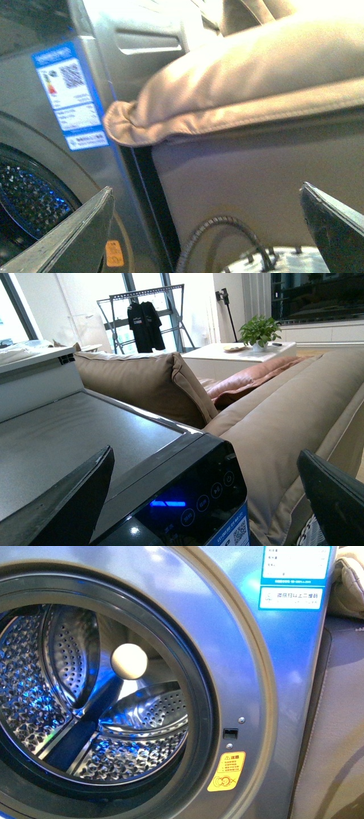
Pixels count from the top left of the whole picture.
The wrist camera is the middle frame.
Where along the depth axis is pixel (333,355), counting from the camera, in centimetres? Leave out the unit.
86.0
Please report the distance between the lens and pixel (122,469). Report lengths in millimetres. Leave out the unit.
267
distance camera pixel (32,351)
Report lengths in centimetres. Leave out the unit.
61.7
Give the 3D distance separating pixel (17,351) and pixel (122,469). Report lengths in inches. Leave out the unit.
21.0
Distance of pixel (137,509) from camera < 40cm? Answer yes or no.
Yes.
